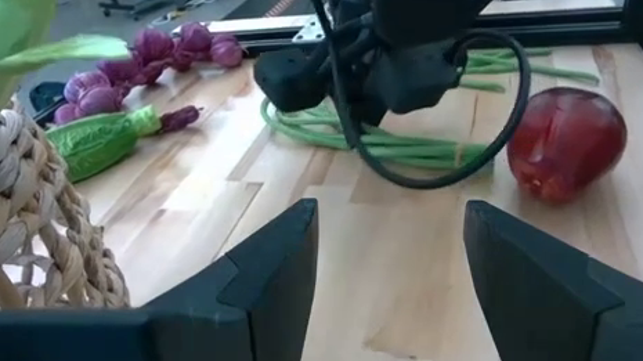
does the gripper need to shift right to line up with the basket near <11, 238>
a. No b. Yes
a. No
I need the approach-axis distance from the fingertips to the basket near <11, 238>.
1.0 in.
